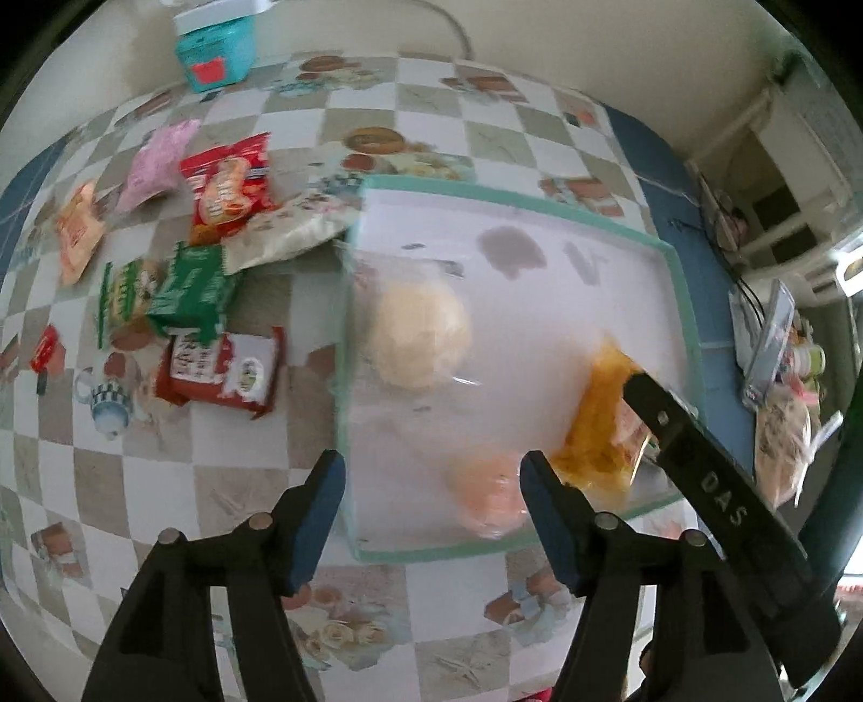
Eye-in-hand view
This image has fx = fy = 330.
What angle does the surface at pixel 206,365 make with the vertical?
87°
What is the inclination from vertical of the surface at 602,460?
38°
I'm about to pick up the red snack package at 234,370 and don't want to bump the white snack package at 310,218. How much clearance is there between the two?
3.0 cm
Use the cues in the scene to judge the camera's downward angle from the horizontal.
72°
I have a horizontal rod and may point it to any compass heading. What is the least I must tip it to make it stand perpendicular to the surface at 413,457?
89°
